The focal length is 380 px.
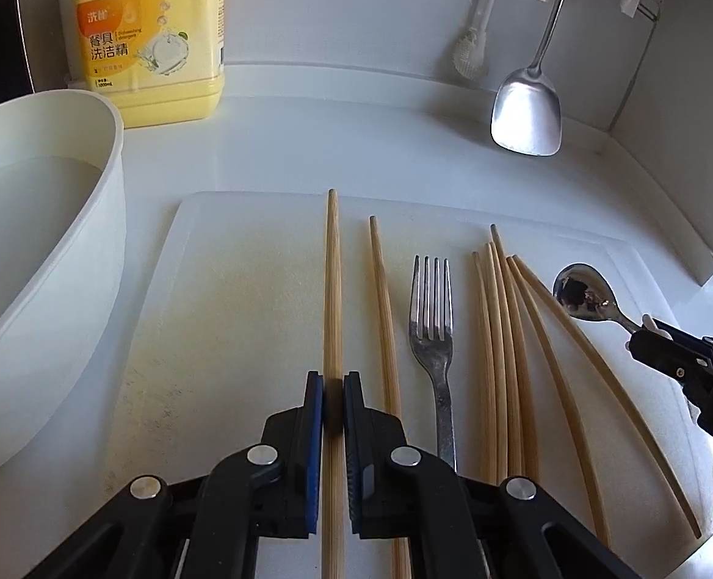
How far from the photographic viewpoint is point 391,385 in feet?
0.524

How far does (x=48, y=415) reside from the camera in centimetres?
11.9

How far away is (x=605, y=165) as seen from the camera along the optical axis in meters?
0.445

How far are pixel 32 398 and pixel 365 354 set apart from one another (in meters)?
0.149

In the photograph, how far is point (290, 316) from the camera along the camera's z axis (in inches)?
7.02

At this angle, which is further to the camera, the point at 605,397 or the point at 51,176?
the point at 51,176

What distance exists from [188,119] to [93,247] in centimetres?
24.0

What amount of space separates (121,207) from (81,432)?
0.372 feet

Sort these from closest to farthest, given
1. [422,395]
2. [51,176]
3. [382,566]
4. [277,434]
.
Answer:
1. [277,434]
2. [382,566]
3. [422,395]
4. [51,176]

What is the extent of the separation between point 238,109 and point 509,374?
339 millimetres

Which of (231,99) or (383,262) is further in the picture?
(231,99)

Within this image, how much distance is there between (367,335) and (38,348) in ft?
0.474

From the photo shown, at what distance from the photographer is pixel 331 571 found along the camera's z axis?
0.109 meters

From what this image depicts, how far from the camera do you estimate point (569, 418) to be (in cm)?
16.1

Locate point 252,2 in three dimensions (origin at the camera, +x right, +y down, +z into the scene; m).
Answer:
(-0.100, -0.293, 0.287)

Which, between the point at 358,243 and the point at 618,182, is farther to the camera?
the point at 618,182

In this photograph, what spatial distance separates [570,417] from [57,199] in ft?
1.103

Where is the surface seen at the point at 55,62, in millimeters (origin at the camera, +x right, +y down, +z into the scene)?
(-323, -251, 250)

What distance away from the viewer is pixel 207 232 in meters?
0.206

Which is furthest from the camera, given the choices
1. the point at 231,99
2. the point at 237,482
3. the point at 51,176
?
the point at 231,99

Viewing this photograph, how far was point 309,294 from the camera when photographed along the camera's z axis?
190mm

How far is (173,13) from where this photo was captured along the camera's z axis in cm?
21.8

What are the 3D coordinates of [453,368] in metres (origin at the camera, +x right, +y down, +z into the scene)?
(0.047, 0.038, 0.173)
